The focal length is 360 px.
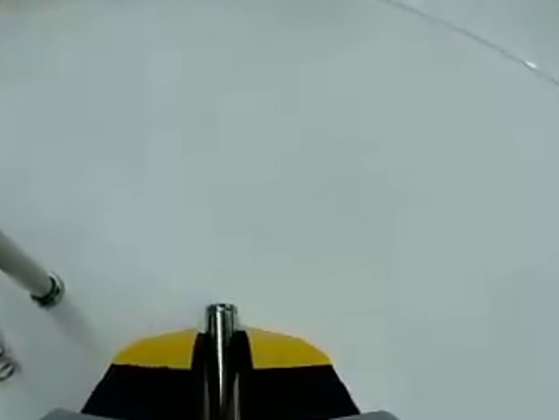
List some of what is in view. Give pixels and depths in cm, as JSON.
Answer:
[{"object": "short silvery metal pin", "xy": [224, 404], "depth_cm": 9.9}]

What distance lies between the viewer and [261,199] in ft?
0.547

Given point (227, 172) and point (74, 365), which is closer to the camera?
point (74, 365)

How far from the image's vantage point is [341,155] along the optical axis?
0.185 m

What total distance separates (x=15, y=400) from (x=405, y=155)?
0.732ft

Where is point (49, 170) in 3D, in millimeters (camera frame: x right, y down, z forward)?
(-127, -21, 168)

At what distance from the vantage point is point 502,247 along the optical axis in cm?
15.8

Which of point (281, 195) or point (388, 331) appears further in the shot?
point (281, 195)

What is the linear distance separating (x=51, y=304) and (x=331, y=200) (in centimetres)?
13.6

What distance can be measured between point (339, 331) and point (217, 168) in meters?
0.098

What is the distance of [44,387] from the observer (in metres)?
0.107

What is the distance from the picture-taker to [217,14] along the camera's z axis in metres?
0.276

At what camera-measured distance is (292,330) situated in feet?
0.435

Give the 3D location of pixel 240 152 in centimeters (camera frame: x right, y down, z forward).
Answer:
(-2.0, -3.0, 18.3)

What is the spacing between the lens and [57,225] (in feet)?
0.491

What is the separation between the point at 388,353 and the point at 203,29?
0.859ft

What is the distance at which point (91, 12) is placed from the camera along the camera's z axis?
11.20 inches

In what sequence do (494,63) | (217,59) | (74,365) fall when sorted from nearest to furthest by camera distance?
(74,365)
(217,59)
(494,63)
